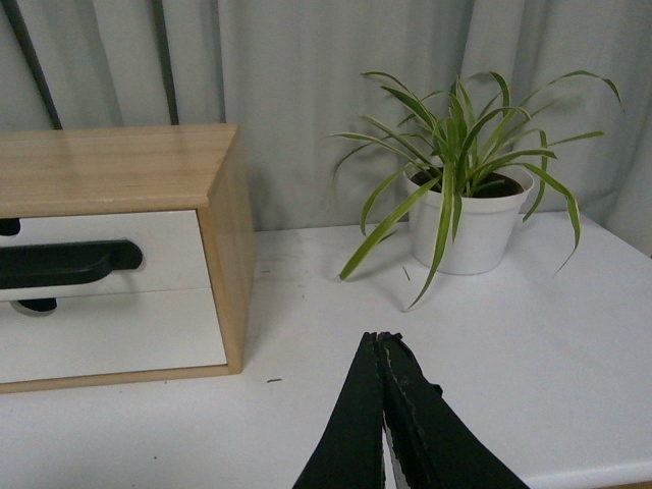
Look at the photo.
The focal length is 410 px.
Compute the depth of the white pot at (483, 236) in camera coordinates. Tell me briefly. I'd say 55.5 cm.
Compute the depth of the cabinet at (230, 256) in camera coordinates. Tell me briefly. I'd say 41.9 cm.
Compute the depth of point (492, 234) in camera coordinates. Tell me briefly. I'd say 55.7 cm.
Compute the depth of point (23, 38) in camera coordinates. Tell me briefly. I'd say 53.4 cm.
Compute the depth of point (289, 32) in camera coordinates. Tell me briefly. I'd say 55.2 cm.
